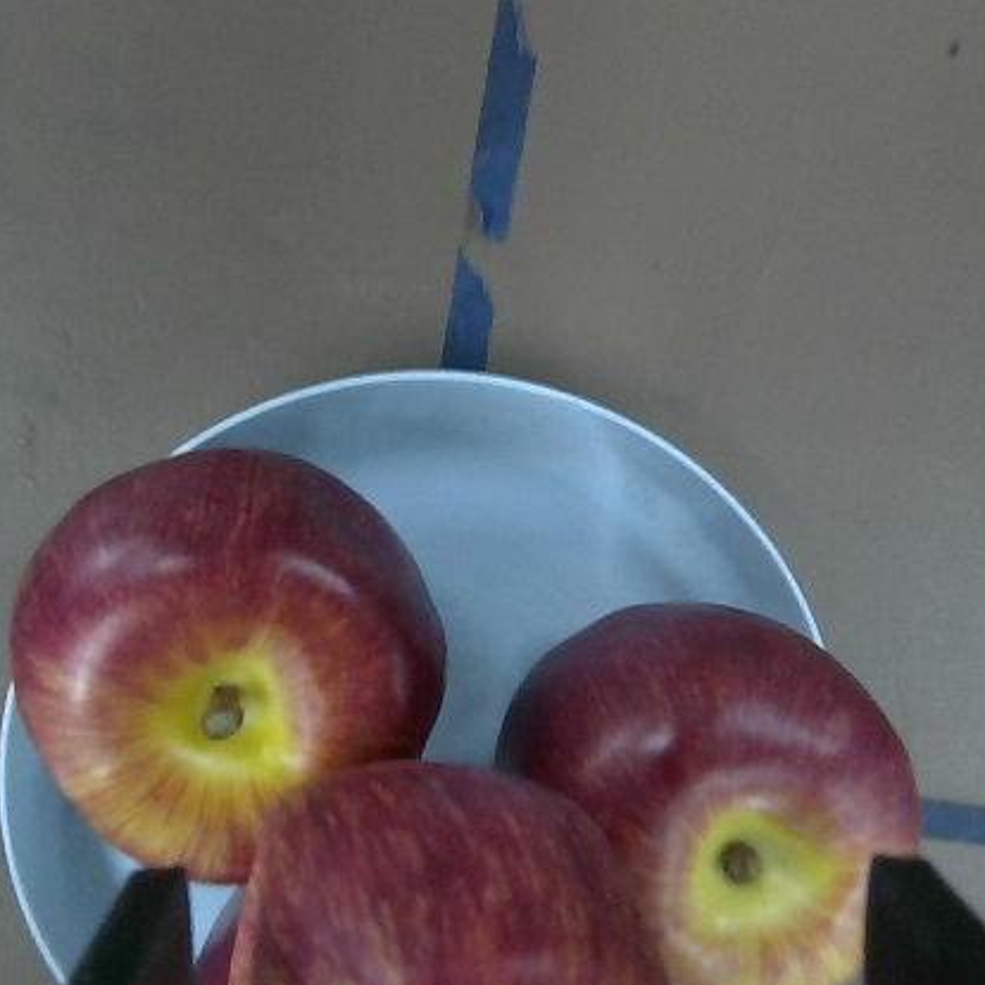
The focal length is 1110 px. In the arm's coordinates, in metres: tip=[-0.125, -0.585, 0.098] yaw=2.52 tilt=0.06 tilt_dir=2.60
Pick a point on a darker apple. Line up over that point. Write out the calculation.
Darker apple: at (227, 629)
Spot straight below the gripper: (522, 888)
Error right in the image ≈ -0.044 m
Error up in the image ≈ 0.035 m
Image right, in the arm's axes = (cos(yaw), sin(yaw)) = (cos(2.52), sin(2.52)) = (-0.813, 0.582)
Image up, in the arm's axes = (-sin(yaw), cos(yaw)) = (-0.582, -0.813)
Move = error right × image right + error up × image up = -0.044 × (-0.813, 0.582) + 0.035 × (-0.582, -0.813) = (0.015, -0.054) m
Target = tip + move = (-0.125, -0.585) + (0.015, -0.054) = (-0.110, -0.639) m
Distance to move = √(0.015² + (-0.054)²) = 0.056 m
Lined up to begin with (within 0.02 m)? 0.056 ≥ 0.02, so no
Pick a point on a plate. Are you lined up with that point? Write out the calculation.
Plate: at (548, 512)
Spot straight below the gripper: (522, 888)
Error right in the image ≈ 0.017 m
Error up in the image ≈ 0.044 m
Image right, in the arm's axes = (cos(yaw), sin(yaw)) = (cos(2.52), sin(2.52)) = (-0.813, 0.582)
Image up, in the arm's axes = (-sin(yaw), cos(yaw)) = (-0.582, -0.813)
Move = error right × image right + error up × image up = 0.017 × (-0.813, 0.582) + 0.044 × (-0.582, -0.813) = (-0.039, -0.026) m
Target = tip + move = (-0.125, -0.585) + (-0.039, -0.026) = (-0.164, -0.611) m
Distance to move = √((-0.039)² + (-0.026)²) = 0.047 m
Lined up (within 0.02 m)? 0.047 ≥ 0.02, so no
